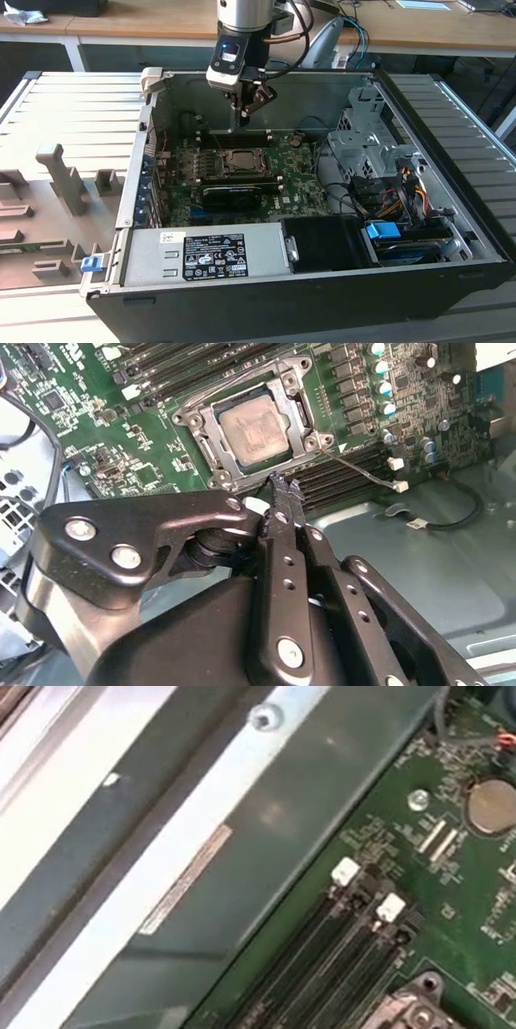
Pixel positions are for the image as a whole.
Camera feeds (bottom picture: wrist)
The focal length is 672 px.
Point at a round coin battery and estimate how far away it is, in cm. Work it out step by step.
Pixel: (493, 804)
Endpoints: (492, 834), (497, 775)
Span in pixels = sqrt((497 - 492)^2 + (834 - 775)^2) = 59 px
Actual span: about 2.2 cm
Depth = focal length * actual span / span in pixels = 672 * 2.2 / 59 = 25.1 cm
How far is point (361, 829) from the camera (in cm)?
25.3
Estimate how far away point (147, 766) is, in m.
0.10
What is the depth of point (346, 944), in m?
0.25
